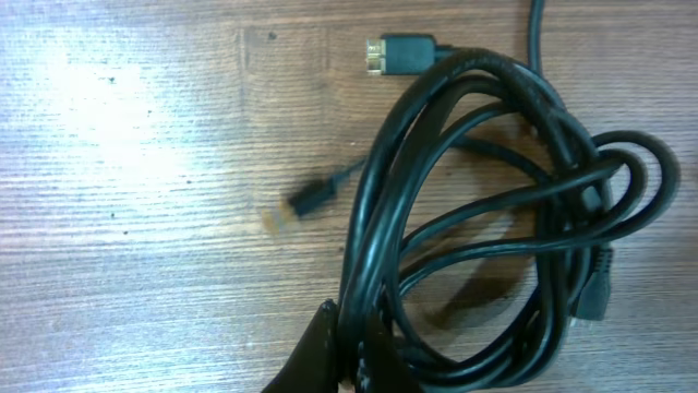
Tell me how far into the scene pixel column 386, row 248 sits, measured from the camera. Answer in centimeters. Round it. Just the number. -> 8
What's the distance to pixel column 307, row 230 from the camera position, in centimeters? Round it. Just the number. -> 17
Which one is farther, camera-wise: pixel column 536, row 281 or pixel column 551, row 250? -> pixel column 536, row 281
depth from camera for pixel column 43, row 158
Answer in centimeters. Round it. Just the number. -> 16
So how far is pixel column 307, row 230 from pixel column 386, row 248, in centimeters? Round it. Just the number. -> 9
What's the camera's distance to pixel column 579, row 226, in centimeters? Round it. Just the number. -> 16
